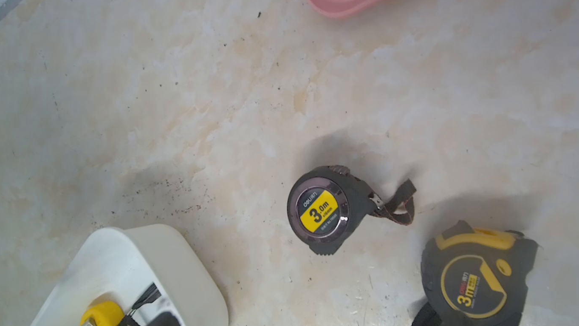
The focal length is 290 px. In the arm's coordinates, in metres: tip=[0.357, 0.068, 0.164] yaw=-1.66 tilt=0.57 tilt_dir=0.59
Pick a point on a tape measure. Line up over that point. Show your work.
Tape measure: pixel (475, 262)
Where the gripper would land: (380, 220)
Error right in the picture ≈ 0.063 m
Error up in the picture ≈ -0.014 m
Picture right, in the arm's axes = (cos(yaw), sin(yaw)) = (cos(-1.66), sin(-1.66)) = (-0.089, -0.996)
Picture up, in the arm's axes = (-sin(yaw), cos(yaw)) = (0.996, -0.089)
Move = error right * picture right + error up * picture up = 0.063 * (-0.089, -0.996) + (-0.014) * (0.996, -0.089) = (-0.020, -0.062) m
Goal = tip + move = (0.357, 0.068) + (-0.020, -0.062) = (0.337, 0.006) m
Length of the move = sqrt((-0.020)^2 + (-0.062)^2) = 0.065 m
Already lined up (within 0.02 m)? 0.065 >= 0.02, so no
